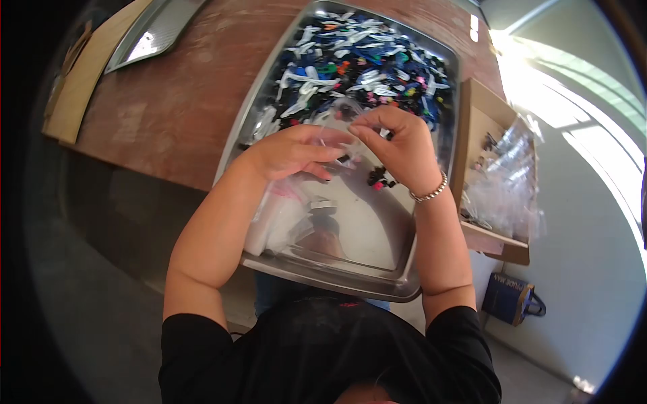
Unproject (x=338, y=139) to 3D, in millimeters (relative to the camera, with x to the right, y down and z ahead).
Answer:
(-5, -89, 287)

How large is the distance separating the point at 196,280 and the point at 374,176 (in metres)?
0.324

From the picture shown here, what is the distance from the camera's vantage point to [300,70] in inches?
12.43

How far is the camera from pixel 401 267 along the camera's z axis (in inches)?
14.54

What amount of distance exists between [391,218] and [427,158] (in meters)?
0.214

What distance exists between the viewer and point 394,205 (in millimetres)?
401

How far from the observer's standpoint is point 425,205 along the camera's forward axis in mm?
252

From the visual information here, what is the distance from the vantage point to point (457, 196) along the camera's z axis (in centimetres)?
30.8

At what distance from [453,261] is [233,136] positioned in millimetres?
380

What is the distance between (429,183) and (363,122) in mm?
102

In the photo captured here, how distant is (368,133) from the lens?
224 millimetres

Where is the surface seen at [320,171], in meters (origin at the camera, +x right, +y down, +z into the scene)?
(-0.031, -0.047, 0.312)

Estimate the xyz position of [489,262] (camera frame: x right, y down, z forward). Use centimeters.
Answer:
(94.6, 38.6, 103.6)

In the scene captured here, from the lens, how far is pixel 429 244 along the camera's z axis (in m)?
0.266

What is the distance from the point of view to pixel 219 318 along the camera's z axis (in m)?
0.191

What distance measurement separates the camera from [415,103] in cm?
35.2
